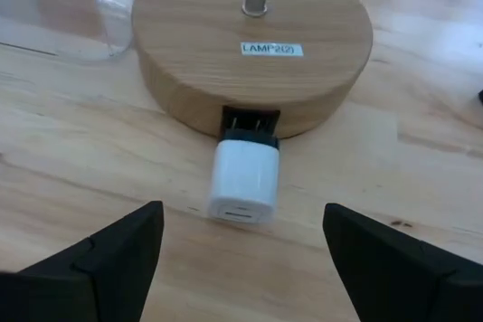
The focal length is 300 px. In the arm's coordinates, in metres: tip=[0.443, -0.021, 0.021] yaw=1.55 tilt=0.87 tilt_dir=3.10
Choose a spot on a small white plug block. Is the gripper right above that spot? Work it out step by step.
Small white plug block: at (243, 181)
Spot straight below the gripper: (237, 239)
Error right in the image: about 0.001 m
Error up in the image: about 0.018 m
Image right, in the arm's axes = (cos(yaw), sin(yaw)) = (cos(1.55), sin(1.55)) = (0.021, 1.000)
Image up, in the arm's axes = (-sin(yaw), cos(yaw)) = (-1.000, 0.021)
Move = error right * image right + error up * image up = 0.001 * (0.021, 1.000) + 0.018 * (-1.000, 0.021) = (-0.018, 0.001) m
New position = tip + move = (0.443, -0.021) + (-0.018, 0.001) = (0.425, -0.020) m
Length of the move = sqrt((-0.018)^2 + 0.001^2) = 0.018 m
Lined up (within 0.02 m)? 0.018 < 0.02, so yes
